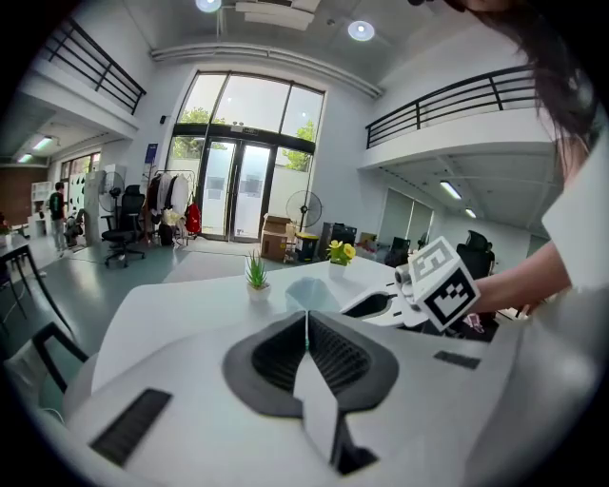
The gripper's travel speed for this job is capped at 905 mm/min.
Prompt: Which sits in front relative to the camera, the surface at <226, 243> or the spot located at <309, 292>?
Response: the spot located at <309, 292>

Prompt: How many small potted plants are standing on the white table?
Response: There are two small potted plants on the table.

Prompt: how far away is the surface at <229, 175> from the camera in this shot
Answer in feet.
Response: 9.4 feet

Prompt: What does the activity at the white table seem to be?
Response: Handling tabletop items with grippers

Prompt: I want to know how far the surface at <236, 216> is from the camera. Answer in feet.
Response: 10.3 feet

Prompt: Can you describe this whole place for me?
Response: It is a bright, high-ceilinged indoor space with tall glass doors and upper levels edged by black railings. A white table with small potted plants is in front, with a gripper in the foreground and a person's arm reaching in from the right. Further back are a clothes rack, office chairs, fans and cardboard boxes.

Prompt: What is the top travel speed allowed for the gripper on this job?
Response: The gripper's travel speed is capped at 905 mm/min.

